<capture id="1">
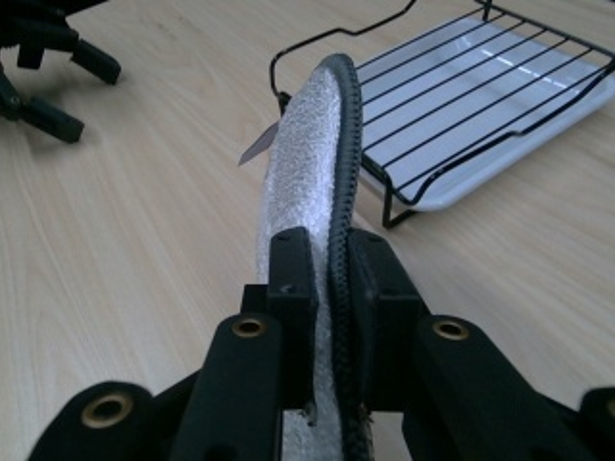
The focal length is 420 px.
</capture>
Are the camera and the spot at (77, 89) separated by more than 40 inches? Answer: No.
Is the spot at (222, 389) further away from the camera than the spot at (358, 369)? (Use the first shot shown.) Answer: No.
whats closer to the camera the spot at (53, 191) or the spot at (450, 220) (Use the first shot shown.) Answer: spot at (450, 220)
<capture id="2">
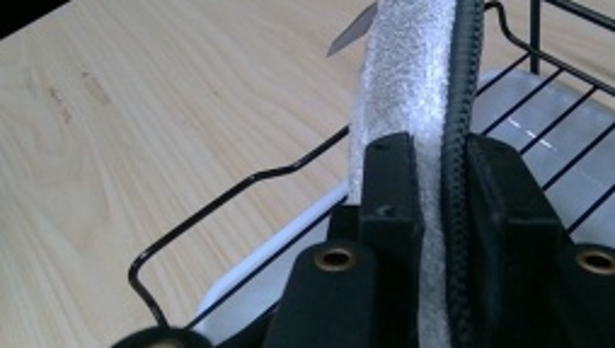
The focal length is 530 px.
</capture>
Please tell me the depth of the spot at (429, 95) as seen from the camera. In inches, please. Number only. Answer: 4.2
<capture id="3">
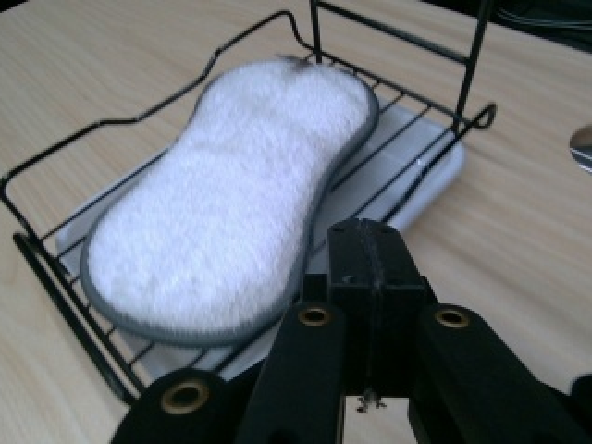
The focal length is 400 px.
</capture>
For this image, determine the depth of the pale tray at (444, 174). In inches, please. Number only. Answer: 7.7
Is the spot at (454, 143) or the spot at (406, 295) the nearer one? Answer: spot at (406, 295)
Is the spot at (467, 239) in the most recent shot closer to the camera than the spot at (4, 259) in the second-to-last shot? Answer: Yes.
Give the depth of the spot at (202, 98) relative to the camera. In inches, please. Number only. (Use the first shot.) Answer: 13.8
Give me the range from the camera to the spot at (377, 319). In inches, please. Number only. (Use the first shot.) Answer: 2.9
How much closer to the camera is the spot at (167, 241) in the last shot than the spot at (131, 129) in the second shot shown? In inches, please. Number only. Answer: 6.9
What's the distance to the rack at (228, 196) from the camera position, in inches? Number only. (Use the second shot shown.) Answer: 10.9
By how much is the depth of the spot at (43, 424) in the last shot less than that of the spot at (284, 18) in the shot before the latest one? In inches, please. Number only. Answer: 7.0
